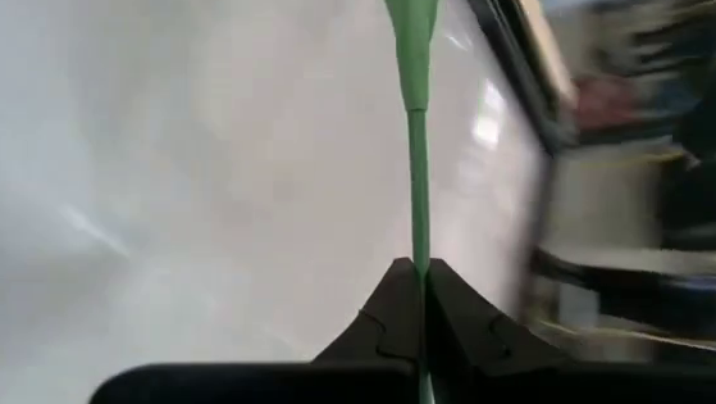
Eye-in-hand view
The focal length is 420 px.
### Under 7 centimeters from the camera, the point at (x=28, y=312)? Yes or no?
no

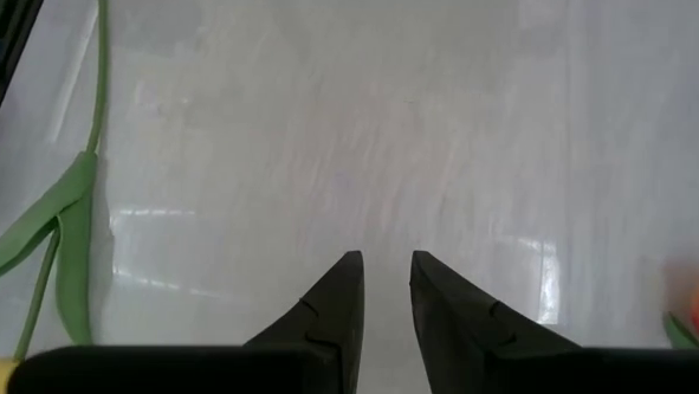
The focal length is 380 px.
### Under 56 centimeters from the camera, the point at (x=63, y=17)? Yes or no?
yes

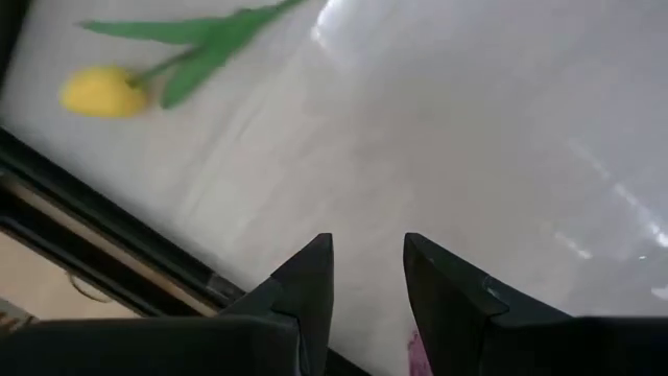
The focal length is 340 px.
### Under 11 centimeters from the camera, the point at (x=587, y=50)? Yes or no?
no

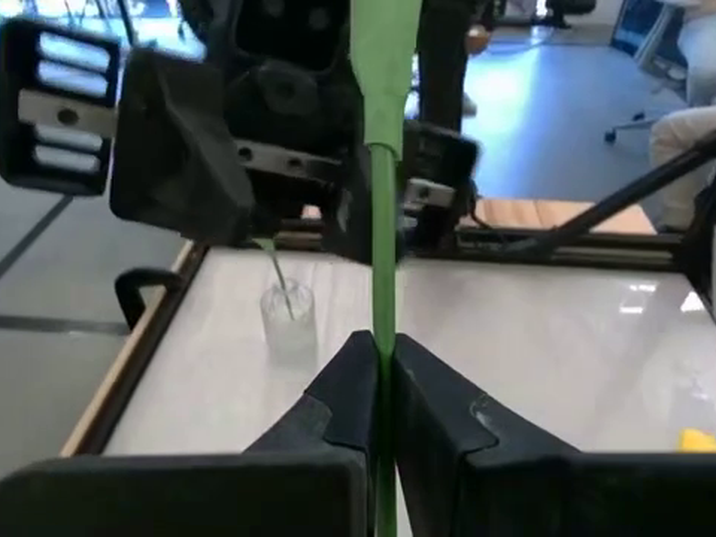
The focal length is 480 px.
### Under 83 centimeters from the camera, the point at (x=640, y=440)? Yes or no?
yes

